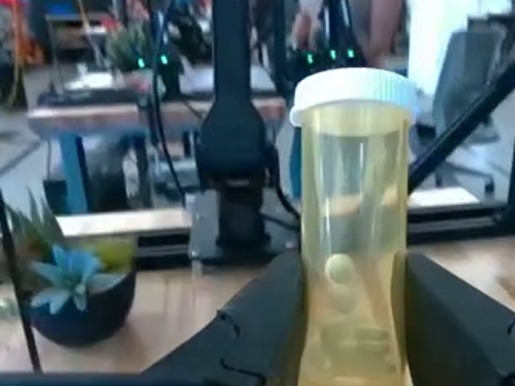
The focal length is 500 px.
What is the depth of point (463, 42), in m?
2.546
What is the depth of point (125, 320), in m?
0.490
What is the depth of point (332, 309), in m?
0.099
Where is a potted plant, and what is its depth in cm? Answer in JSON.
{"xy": [76, 272], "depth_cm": 40.8}
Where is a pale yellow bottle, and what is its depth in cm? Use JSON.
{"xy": [352, 114], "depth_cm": 10.1}
